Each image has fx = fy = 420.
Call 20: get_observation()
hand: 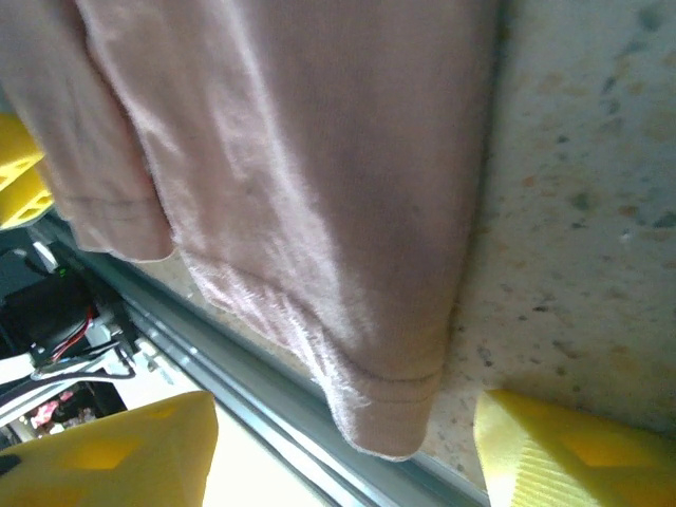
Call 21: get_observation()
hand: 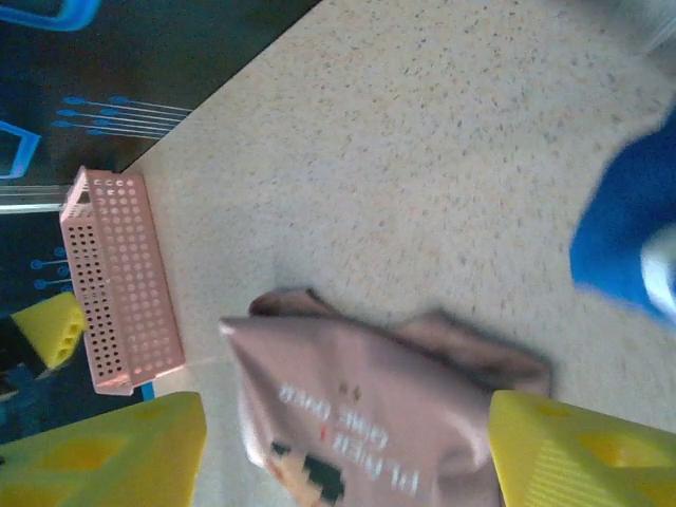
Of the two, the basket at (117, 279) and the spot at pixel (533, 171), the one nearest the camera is the spot at pixel (533, 171).
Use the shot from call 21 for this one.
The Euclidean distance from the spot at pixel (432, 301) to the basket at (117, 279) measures 48.5 cm.
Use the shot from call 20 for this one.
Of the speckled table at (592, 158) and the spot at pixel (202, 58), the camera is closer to the speckled table at (592, 158).
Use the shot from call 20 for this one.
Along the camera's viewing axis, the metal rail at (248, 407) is 22.5 cm out.
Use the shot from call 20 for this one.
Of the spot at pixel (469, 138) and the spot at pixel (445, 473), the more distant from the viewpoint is the spot at pixel (445, 473).
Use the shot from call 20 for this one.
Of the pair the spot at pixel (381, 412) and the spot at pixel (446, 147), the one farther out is the spot at pixel (381, 412).
